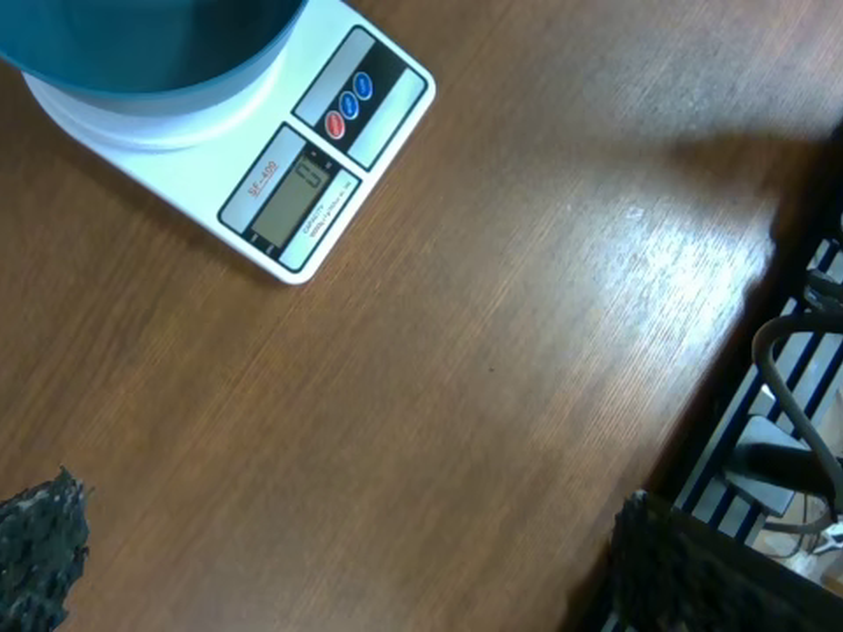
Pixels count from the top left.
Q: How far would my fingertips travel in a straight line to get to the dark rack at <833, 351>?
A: 411 millimetres
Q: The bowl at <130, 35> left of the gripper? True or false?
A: true
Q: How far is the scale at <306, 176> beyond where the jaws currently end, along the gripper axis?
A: 255 millimetres
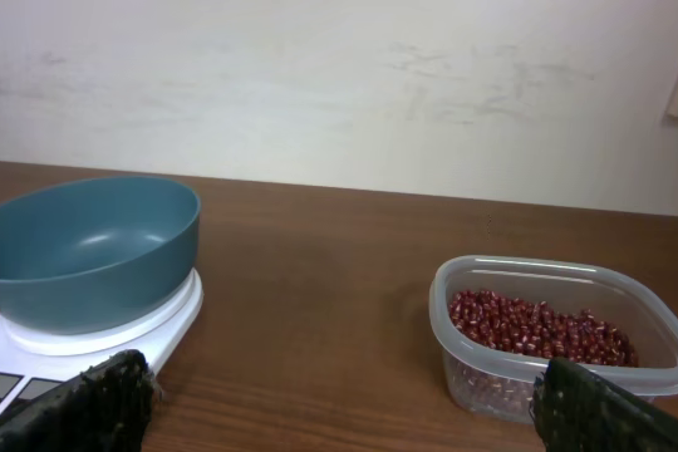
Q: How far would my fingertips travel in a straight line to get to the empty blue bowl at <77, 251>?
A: 373 millimetres
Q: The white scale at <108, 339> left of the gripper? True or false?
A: true
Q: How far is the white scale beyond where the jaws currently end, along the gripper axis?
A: 162 millimetres
